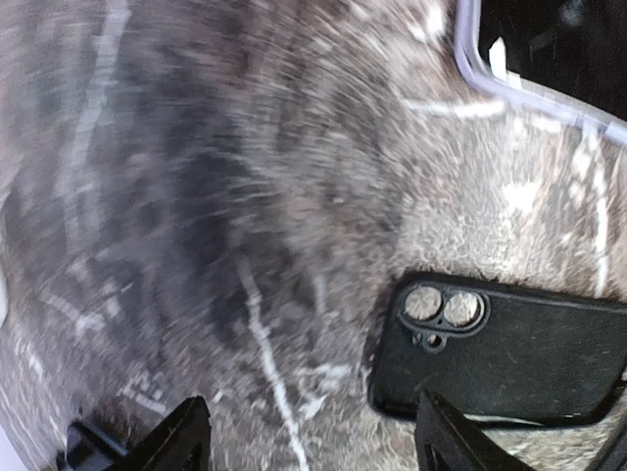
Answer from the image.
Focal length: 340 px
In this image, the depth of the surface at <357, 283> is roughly 14.2 cm.
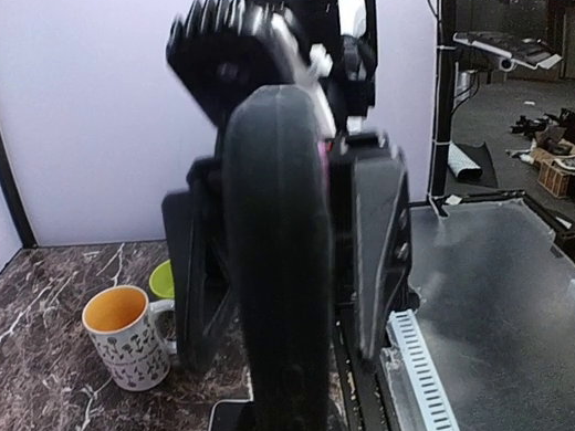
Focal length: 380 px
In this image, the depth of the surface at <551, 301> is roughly 51.9 cm.
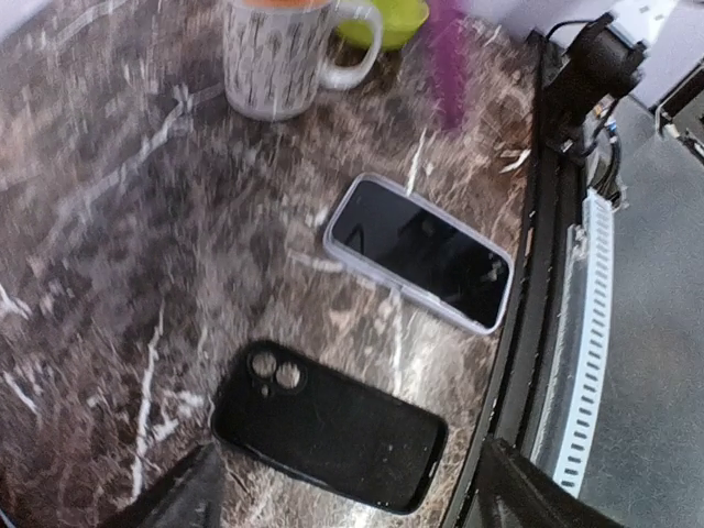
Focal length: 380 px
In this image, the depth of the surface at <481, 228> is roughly 31.6 cm.
